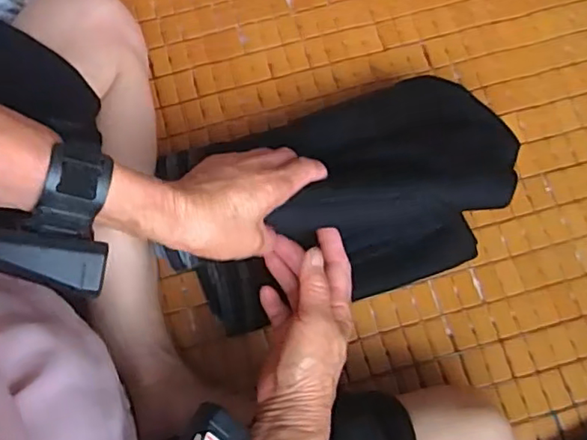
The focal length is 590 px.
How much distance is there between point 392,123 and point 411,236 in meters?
0.105

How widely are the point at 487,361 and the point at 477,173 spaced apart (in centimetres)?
18.2

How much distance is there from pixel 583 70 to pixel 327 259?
0.384 meters

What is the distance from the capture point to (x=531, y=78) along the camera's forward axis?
2.055 ft

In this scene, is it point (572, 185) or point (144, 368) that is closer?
point (144, 368)

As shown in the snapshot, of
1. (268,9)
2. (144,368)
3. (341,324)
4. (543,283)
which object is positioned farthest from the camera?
(268,9)

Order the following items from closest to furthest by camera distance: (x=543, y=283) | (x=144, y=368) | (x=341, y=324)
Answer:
(x=341, y=324), (x=144, y=368), (x=543, y=283)

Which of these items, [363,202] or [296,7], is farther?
[296,7]

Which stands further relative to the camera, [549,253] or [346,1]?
[346,1]

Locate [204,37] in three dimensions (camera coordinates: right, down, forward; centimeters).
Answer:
(-9.5, -19.6, 62.6)

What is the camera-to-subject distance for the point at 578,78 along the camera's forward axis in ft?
2.066

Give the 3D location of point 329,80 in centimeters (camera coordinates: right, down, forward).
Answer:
(3.7, -14.6, 61.6)

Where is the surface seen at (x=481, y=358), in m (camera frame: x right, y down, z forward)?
(0.169, 0.124, 0.537)

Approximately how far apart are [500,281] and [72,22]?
448mm

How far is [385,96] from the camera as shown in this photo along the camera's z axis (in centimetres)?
53.2

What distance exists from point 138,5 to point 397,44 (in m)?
0.285

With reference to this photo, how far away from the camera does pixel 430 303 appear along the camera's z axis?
554mm

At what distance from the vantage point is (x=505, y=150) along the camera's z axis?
487mm

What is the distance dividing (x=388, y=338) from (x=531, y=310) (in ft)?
0.443

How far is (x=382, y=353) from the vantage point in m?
0.539

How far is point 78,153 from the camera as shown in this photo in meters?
0.335

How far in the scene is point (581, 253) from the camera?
1.877ft

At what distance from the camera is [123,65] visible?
19.94 inches
